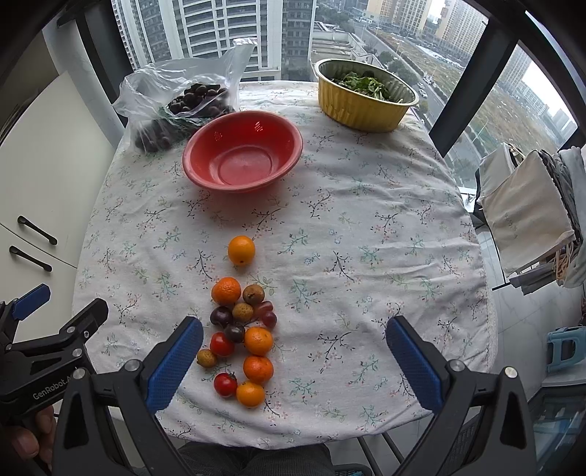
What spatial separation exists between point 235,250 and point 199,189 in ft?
0.50

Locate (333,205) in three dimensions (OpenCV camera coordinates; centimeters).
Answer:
(6.3, -7.8, 34.8)

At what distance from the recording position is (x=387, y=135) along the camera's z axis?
1.386ft

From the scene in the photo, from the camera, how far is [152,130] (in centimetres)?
33.9

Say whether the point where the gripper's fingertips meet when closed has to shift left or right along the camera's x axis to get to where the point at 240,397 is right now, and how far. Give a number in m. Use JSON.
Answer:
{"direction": "left", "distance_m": 0.066}

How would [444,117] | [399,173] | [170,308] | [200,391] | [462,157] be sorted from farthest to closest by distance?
1. [462,157]
2. [444,117]
3. [399,173]
4. [170,308]
5. [200,391]

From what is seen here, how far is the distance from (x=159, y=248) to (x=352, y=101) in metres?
0.44

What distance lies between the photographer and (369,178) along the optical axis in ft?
1.23

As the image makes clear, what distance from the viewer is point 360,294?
30.1 centimetres

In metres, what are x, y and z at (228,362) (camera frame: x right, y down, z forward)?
(-0.088, 0.145, 0.267)

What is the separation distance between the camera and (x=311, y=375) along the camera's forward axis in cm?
26.6

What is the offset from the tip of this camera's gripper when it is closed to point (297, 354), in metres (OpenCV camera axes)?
(0.003, 0.096, 0.146)

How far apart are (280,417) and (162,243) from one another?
311 millimetres

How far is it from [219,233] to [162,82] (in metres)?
0.36

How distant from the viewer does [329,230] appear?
0.33 metres

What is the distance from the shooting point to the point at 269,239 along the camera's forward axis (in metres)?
0.33

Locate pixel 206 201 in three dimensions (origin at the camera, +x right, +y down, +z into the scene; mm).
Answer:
(-145, -87, 346)

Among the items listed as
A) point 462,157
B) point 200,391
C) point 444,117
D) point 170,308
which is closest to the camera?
point 200,391

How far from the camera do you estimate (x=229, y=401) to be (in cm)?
24.3

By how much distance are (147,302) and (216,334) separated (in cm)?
13.0

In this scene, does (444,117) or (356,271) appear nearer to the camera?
(356,271)

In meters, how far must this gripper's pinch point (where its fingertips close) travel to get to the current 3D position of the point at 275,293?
0.17

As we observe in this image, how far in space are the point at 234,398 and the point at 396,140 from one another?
0.57m

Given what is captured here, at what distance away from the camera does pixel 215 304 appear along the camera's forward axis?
0.29m

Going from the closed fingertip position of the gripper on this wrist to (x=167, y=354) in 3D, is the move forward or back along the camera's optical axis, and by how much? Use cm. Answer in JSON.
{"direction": "back", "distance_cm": 4.9}

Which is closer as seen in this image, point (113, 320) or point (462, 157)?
point (113, 320)
